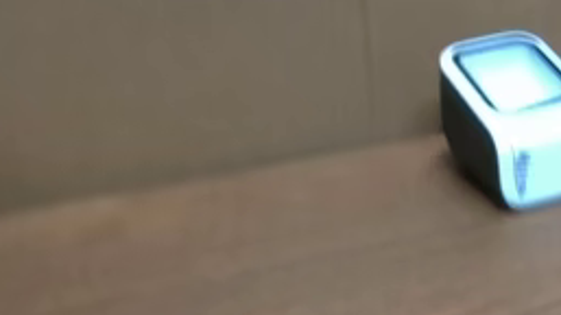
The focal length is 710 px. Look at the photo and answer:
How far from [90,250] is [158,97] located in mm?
144

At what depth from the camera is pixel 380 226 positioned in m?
0.500

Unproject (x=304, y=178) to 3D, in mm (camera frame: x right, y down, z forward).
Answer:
(21, 18, 592)

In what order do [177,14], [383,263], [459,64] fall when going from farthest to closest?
[177,14]
[459,64]
[383,263]

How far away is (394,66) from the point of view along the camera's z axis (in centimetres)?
61.7

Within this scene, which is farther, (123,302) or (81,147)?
(81,147)

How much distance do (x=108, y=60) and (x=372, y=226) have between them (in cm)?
25.4

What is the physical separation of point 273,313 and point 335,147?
24.2 centimetres

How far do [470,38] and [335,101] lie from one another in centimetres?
12.8

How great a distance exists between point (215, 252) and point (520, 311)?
0.216m

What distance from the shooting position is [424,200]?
52.8cm

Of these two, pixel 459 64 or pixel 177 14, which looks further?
pixel 177 14

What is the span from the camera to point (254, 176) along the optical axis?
2.002 ft

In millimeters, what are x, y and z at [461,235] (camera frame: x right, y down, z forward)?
(124, 53, 474)

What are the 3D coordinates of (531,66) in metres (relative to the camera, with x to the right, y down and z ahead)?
(0.187, -0.067, 0.525)

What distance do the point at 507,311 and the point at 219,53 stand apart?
1.058 ft

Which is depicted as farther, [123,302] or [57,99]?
[57,99]

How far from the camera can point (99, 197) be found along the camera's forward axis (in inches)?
24.39

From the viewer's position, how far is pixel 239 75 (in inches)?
23.85

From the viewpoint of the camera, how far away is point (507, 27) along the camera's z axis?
2.021 ft

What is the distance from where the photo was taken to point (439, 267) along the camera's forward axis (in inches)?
17.39

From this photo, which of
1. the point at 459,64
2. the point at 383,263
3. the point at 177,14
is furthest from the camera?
the point at 177,14

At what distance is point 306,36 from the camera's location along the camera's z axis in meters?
0.600
